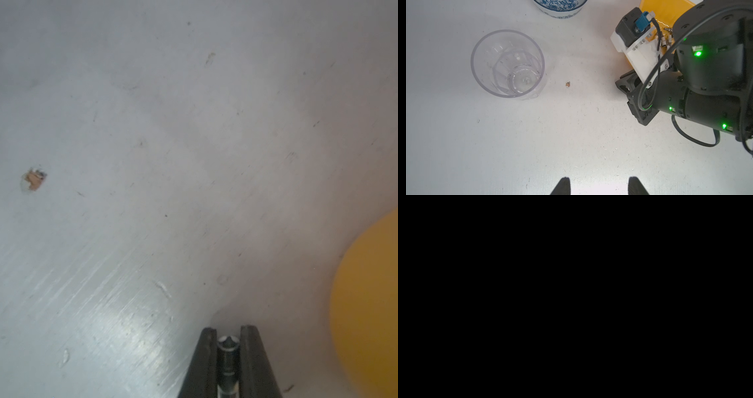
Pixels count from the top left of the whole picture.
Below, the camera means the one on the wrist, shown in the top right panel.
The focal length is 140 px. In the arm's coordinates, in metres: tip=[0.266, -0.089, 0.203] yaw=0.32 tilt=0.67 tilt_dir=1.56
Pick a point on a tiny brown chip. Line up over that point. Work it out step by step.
Tiny brown chip: pixel (567, 84)
Where the gripper would land: (563, 140)
Gap right in the picture: about 0.007 m
Gap up in the picture: about 0.102 m
Picture right, in the arm's axes = (cos(yaw), sin(yaw)) = (cos(0.32), sin(0.32)) = (0.949, 0.315)
Picture up, in the arm's axes = (-sin(yaw), cos(yaw)) = (-0.315, 0.949)
Move = gap right * picture right + gap up * picture up = 0.007 * (0.949, 0.315) + 0.102 * (-0.315, 0.949) = (-0.025, 0.099) m
Target = tip + move = (0.266, -0.089) + (-0.025, 0.099) = (0.241, 0.010) m
Distance to move = sqrt((-0.025)^2 + 0.099^2) = 0.102 m
Lined up to begin with (within 0.02 m)? 0.102 >= 0.02, so no
